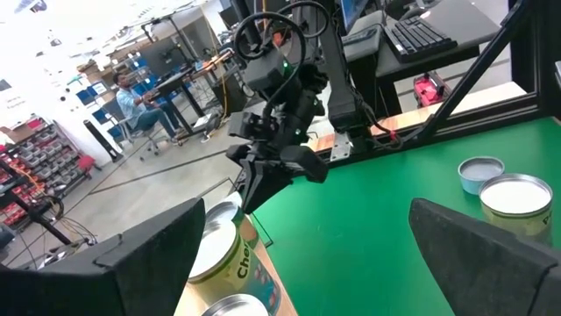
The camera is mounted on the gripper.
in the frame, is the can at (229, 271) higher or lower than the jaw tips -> lower
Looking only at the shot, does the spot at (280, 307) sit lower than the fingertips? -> yes
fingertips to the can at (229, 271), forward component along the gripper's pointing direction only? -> 10.0 centimeters
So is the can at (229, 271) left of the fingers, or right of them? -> left
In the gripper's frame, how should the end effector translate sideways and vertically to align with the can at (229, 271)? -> left 5.7 centimeters and down 11.7 centimeters
